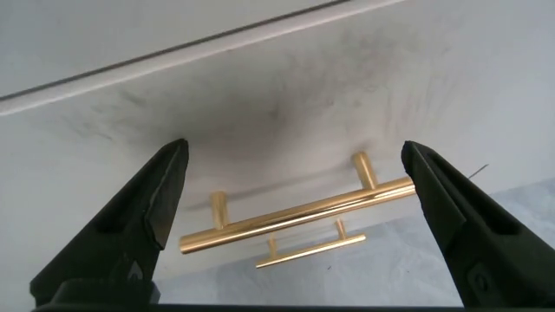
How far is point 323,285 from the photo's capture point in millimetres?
563

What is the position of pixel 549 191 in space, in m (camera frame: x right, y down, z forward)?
(0.545, 0.074, 0.562)

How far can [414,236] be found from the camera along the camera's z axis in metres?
0.567

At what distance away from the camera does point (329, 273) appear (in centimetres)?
56.9

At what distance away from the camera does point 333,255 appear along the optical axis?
0.578 metres

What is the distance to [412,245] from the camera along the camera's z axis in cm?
56.2

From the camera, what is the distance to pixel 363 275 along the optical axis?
558 millimetres

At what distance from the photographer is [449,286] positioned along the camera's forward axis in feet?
1.708

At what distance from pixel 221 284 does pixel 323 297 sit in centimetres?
21.4

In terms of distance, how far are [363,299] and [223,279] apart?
0.941ft

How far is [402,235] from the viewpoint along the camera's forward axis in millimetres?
571

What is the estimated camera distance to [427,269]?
54.3 centimetres

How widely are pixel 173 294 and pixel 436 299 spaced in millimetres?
518

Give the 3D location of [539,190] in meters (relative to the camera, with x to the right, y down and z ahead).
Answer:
(0.527, 0.072, 0.563)

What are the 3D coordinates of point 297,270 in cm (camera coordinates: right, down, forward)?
(4.5, 23.8, 58.0)

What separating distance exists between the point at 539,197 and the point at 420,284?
11.82 inches
